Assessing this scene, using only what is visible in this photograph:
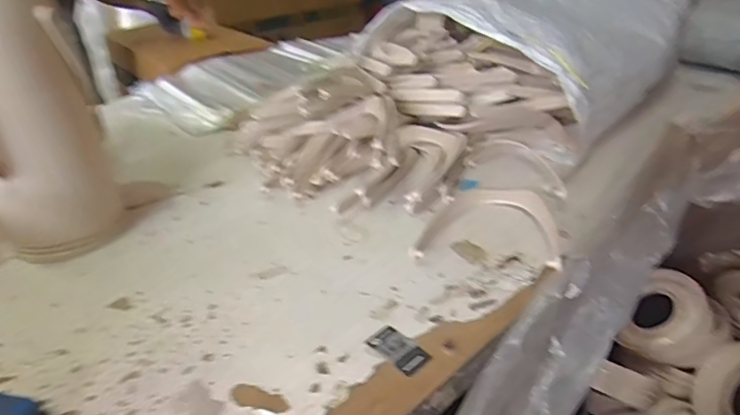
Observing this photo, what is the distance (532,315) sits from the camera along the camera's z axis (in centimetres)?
48.9

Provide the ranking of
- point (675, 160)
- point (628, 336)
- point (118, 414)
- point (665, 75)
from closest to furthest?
point (118, 414) < point (675, 160) < point (628, 336) < point (665, 75)

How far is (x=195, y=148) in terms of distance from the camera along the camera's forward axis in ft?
2.843

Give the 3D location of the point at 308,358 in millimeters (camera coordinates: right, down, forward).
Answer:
(-56, 136, 445)

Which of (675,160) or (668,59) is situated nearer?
(675,160)

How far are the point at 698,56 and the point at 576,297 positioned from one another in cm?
187.2

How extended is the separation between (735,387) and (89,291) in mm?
804

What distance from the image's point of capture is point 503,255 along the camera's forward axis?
1.892 feet

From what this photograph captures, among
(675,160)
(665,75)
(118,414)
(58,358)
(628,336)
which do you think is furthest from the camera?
(665,75)

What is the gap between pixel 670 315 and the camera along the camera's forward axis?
2.301 ft

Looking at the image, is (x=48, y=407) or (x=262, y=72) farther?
(x=262, y=72)

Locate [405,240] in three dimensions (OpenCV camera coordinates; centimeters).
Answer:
(4.3, 4.0, 61.0)

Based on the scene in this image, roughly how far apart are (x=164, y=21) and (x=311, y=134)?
1.689 m

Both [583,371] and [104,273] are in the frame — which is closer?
[583,371]

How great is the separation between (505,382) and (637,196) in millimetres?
242

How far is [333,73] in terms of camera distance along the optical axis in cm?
83.4

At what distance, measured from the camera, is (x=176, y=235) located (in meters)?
0.622

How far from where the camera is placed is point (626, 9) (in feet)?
3.338

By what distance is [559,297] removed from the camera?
0.483 metres

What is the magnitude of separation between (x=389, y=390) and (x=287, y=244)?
24.7 centimetres

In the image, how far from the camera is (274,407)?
0.398 metres

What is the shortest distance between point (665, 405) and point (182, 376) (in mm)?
639

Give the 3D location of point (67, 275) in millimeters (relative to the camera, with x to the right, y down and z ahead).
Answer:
(-344, 78, 563)
